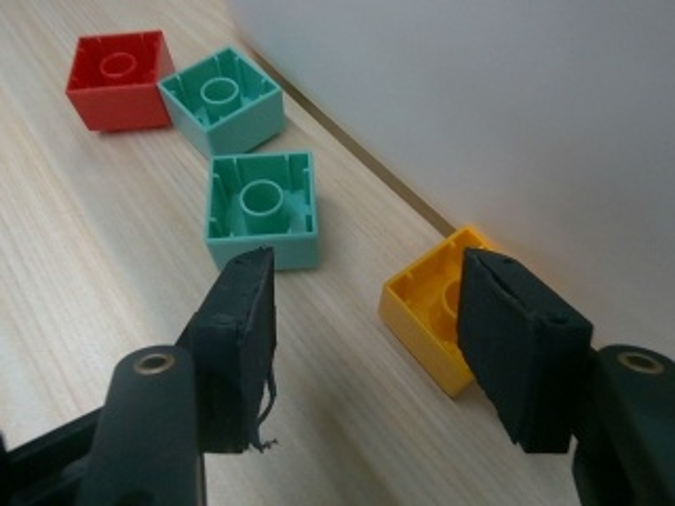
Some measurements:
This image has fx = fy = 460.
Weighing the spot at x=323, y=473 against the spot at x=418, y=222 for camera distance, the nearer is the spot at x=323, y=473.
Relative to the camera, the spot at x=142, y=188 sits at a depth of 162 mm.
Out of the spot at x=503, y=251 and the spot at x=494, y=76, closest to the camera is the spot at x=494, y=76.
